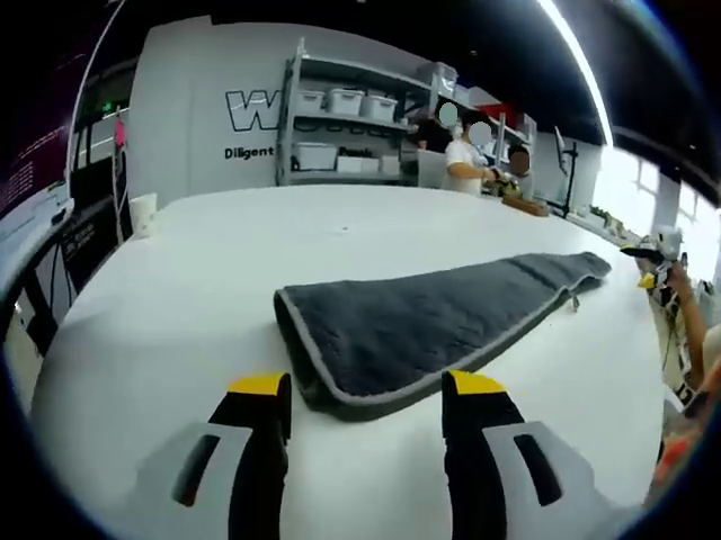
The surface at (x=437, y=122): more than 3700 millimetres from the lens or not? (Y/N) N
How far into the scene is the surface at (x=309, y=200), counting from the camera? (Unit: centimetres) ~66.6 centimetres
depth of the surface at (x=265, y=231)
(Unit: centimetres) ~40.6 centimetres
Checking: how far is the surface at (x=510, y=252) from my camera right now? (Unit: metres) ~0.436 metres
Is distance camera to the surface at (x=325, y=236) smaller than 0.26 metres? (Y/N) N
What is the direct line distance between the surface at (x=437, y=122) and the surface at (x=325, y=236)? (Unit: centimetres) ~215.9 centimetres
